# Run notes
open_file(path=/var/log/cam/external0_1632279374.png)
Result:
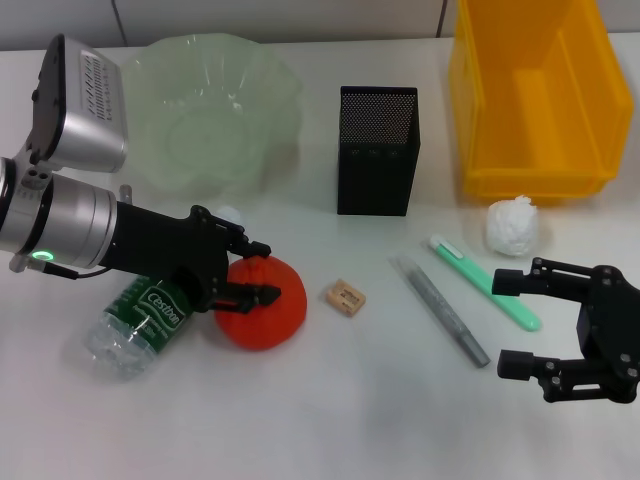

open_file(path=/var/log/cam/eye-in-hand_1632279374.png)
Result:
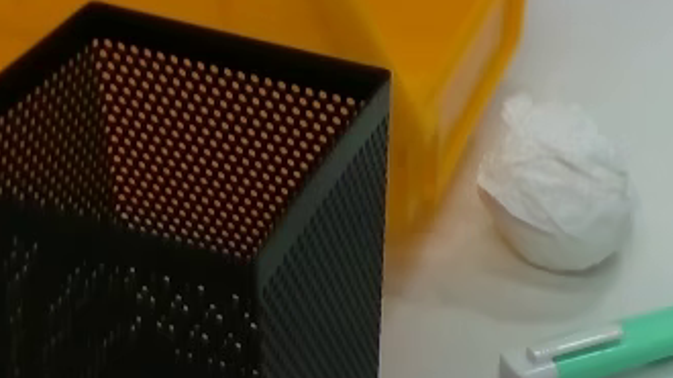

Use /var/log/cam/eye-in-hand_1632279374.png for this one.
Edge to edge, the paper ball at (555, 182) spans 4.9cm.
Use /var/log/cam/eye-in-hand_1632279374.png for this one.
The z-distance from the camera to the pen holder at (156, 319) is 23.2cm.
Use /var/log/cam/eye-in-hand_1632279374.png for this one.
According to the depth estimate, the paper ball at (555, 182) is 37.1cm from the camera.
